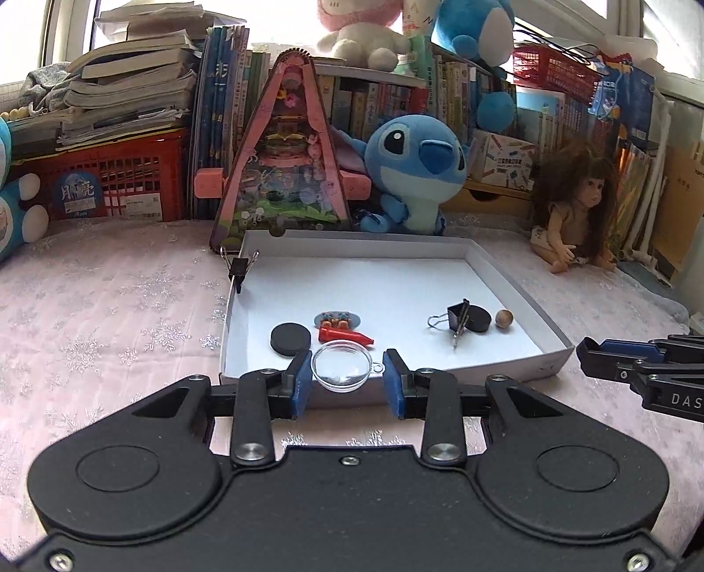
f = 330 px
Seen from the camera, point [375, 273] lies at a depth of 38.3 cm.
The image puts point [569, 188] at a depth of 46.7 cm.
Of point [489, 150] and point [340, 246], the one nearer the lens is point [340, 246].
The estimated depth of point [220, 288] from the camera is 31.8 cm.
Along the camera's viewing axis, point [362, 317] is 31.1 cm out.
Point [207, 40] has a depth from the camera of 33.1 cm.
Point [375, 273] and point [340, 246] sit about 5.6 cm from each other.
